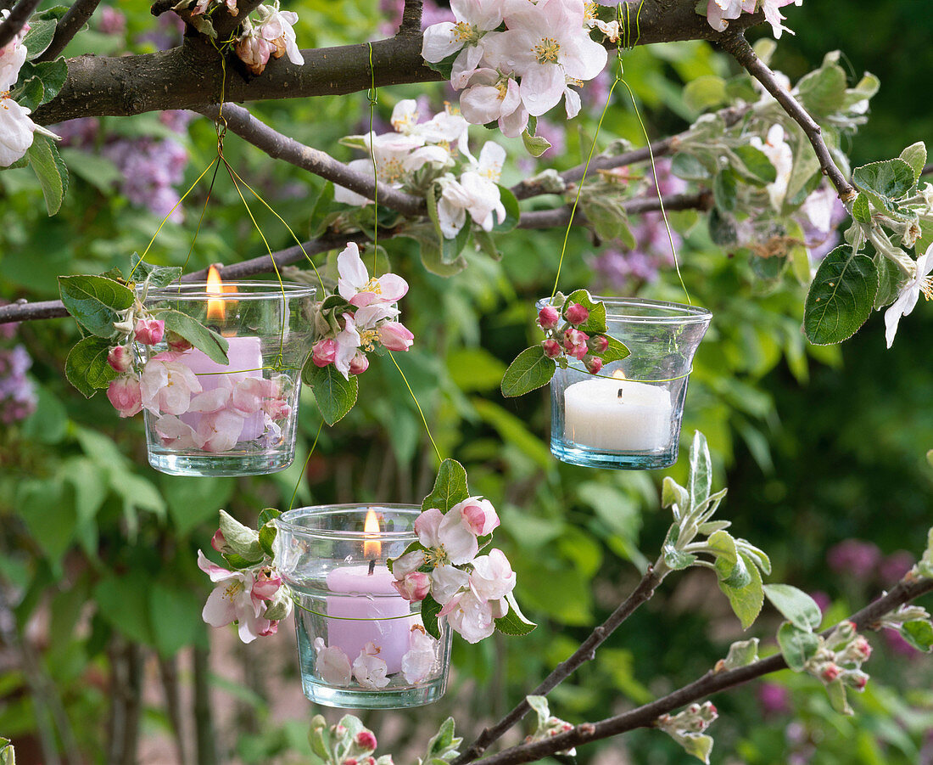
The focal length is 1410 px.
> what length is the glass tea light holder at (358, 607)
83mm or so.
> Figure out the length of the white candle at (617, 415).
Around 43mm long.
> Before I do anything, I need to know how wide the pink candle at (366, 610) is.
Around 33mm, I'd say.
